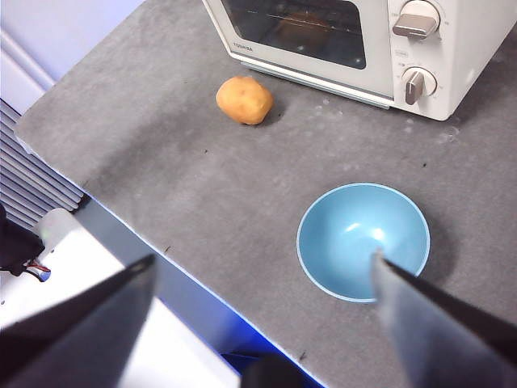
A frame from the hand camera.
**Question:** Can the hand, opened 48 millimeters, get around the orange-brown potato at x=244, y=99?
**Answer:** No

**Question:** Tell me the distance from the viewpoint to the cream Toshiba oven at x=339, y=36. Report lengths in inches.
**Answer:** About 16 inches

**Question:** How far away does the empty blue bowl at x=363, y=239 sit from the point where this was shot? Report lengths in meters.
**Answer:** About 0.40 meters

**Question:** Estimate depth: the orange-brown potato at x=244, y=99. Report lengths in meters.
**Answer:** About 0.50 meters

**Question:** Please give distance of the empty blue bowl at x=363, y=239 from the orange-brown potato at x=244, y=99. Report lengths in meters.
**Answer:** About 0.25 meters

